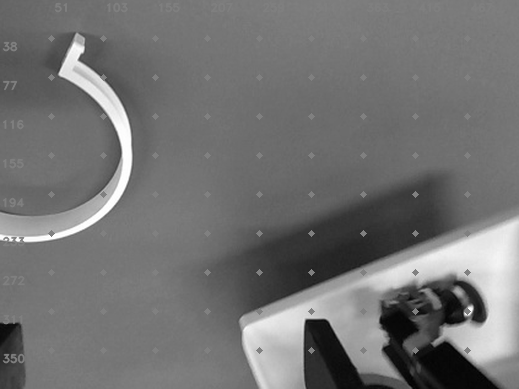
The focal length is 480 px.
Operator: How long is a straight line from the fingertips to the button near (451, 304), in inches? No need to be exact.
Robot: 14 inches
